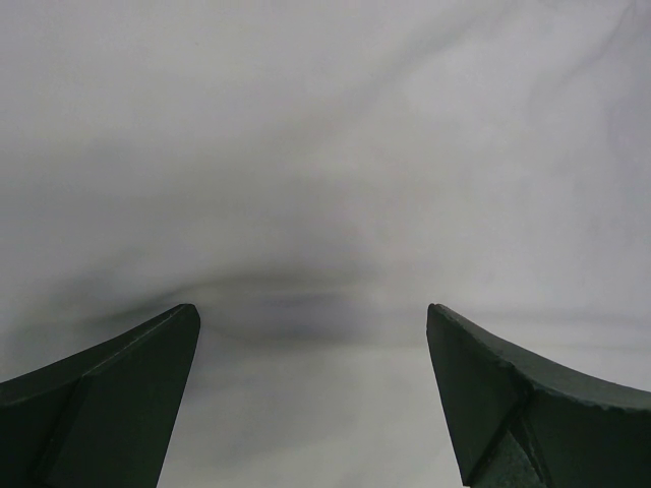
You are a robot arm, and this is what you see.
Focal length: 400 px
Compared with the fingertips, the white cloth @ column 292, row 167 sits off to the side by 0.7 cm to the left.
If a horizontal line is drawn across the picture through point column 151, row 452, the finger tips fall above it.
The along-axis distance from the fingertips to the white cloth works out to 4.9 cm.
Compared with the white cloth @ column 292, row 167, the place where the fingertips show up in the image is lower.
